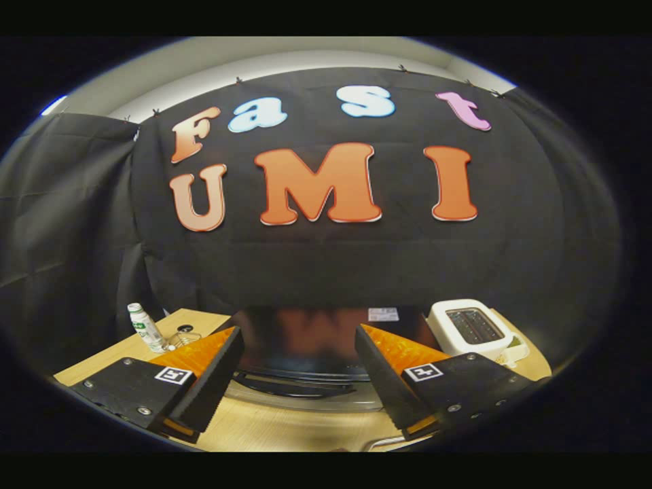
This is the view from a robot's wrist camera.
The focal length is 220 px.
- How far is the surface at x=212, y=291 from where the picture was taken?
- Depth: 32.8 inches.
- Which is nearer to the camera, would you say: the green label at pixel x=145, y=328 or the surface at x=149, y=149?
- The green label at pixel x=145, y=328, it seems.
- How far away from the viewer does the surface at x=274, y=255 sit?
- Around 29.2 inches.
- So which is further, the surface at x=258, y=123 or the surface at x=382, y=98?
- the surface at x=258, y=123
